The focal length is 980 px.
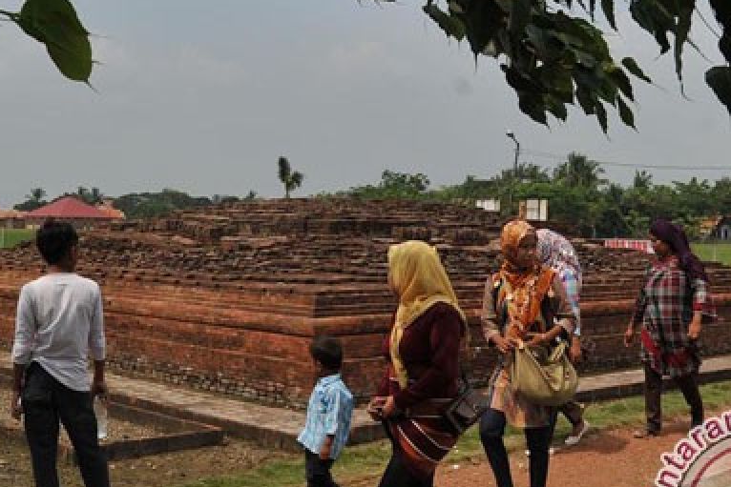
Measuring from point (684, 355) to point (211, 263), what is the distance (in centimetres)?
618

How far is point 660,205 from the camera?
244 feet

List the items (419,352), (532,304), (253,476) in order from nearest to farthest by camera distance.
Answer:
(419,352), (532,304), (253,476)

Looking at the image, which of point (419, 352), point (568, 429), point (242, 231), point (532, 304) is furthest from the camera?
point (242, 231)

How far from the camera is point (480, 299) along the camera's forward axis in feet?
33.0

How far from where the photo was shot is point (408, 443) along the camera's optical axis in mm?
3567

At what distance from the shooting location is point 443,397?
359 centimetres

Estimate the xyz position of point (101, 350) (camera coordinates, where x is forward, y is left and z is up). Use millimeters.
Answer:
(4521, 1233, -500)

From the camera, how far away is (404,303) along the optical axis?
368 centimetres

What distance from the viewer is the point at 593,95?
2577 millimetres

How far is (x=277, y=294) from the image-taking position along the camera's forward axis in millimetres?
8881

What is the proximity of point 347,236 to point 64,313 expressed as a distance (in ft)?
31.8

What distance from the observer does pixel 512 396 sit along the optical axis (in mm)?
4873

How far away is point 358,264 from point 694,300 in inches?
197

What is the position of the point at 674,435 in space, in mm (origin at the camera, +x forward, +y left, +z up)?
(7278, -2224, -1387)

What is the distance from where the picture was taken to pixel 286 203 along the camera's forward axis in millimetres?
17271

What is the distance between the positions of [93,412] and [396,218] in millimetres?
11166

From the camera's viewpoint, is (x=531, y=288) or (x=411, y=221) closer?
(x=531, y=288)

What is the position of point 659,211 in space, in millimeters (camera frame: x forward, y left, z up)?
(72825, -21259, 2352)

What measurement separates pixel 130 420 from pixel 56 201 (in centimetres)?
6707

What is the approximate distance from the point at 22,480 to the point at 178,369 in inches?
145

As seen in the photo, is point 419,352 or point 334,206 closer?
point 419,352

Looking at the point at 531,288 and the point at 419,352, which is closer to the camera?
the point at 419,352
